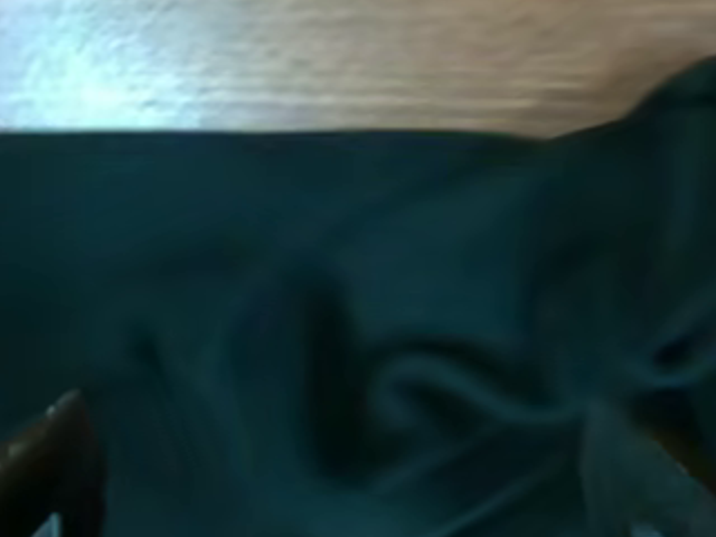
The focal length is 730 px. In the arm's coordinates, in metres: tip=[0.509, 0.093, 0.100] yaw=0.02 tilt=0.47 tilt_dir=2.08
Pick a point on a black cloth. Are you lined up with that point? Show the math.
Black cloth: pixel (390, 330)
Where the gripper would land: (450, 286)
Error right in the picture: about -0.016 m
Error up in the picture: about -0.014 m
Picture right, in the arm's axes = (cos(yaw), sin(yaw)) = (cos(0.02), sin(0.02)) = (1.000, 0.020)
Picture up, in the arm's axes = (-sin(yaw), cos(yaw)) = (-0.020, 1.000)
Move = error right * picture right + error up * picture up = -0.016 * (1.000, 0.020) + (-0.014) * (-0.020, 1.000) = (-0.016, -0.014) m
Goal = tip + move = (0.509, 0.093) + (-0.016, -0.014) = (0.493, 0.079) m
Distance to move = sqrt((-0.016)^2 + (-0.014)^2) = 0.021 m
Lined up (within 0.02 m)? 0.021 >= 0.02, so no
